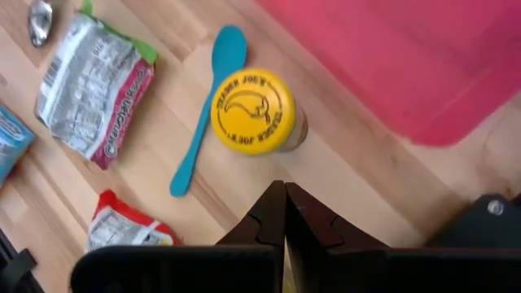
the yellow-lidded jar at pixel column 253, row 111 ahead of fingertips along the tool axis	0.05 meters
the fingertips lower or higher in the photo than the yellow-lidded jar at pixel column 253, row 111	Lower
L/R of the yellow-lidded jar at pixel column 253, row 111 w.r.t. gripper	Left
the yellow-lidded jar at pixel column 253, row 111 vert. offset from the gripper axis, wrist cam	Up 0.02 meters
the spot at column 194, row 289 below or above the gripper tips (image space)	Below
